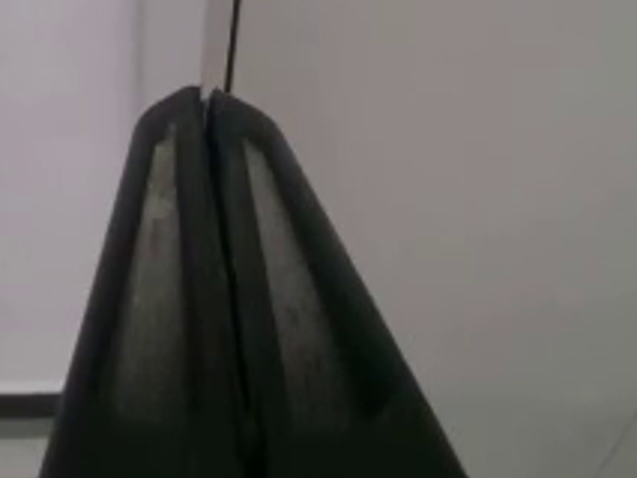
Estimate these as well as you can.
(1) Depth reading at point column 91, row 103? Use a full sentence.
Solution: The range from the camera to point column 91, row 103 is 725 mm.
(2) Which has more distance from the camera: point column 1, row 106 or point column 282, row 10? Use a full sentence.
Solution: Of point column 282, row 10 and point column 1, row 106, the camera is farther from point column 1, row 106.
(3) Is point column 456, row 407 less than 250 mm from the camera? Reply YES or NO.
Solution: NO
(4) Work out how far point column 1, row 106 is from point column 354, row 13. Use a full sentence.
Solution: Point column 1, row 106 and point column 354, row 13 are 433 mm apart.
(5) How far from the camera would you say point column 605, row 159 is? Use a full sentence.
Solution: In camera coordinates, point column 605, row 159 has a depth of 452 mm.
(6) Need depth of point column 354, row 13 from the camera. Use a full sentence.
Solution: The estimated depth of point column 354, row 13 from the camera is 359 mm.
(7) Depth of point column 426, row 336 from the viewer? Use a full sentence.
Solution: Point column 426, row 336 has a depth from the camera of 522 mm.
(8) So how far is point column 282, row 10 from point column 456, row 407? Use a full sentence.
Solution: Measured point to point, point column 282, row 10 and point column 456, row 407 are 305 mm apart.
